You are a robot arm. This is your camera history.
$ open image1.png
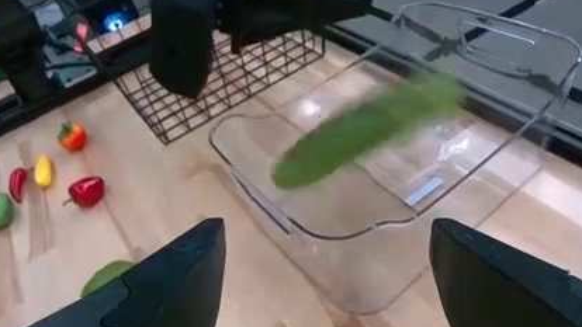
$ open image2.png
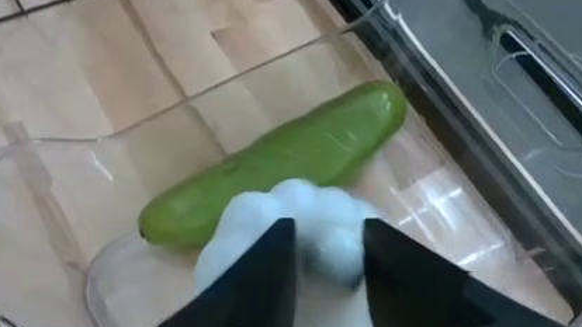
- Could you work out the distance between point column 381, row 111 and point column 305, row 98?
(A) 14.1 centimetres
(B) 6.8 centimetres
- (B)
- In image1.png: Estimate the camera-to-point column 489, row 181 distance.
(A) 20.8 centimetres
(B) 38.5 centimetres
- (B)
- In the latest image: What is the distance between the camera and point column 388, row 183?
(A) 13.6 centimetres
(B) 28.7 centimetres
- (B)
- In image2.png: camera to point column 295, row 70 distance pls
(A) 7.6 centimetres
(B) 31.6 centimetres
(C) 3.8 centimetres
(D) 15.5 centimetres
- (B)
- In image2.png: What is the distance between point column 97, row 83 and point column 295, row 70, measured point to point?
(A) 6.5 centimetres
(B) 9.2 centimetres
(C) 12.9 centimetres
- (C)
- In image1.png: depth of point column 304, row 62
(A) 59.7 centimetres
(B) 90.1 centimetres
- (A)
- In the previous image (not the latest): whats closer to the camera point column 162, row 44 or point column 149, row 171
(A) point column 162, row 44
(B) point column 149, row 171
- (A)
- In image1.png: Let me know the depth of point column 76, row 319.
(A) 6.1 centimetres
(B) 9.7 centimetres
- (A)
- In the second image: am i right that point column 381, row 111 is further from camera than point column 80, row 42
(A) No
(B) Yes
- (A)
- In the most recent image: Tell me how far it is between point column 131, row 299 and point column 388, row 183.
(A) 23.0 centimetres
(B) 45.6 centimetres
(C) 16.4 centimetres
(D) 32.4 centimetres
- (C)
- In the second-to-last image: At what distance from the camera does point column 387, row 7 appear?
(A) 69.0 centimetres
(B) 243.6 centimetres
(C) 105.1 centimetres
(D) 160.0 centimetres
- (B)
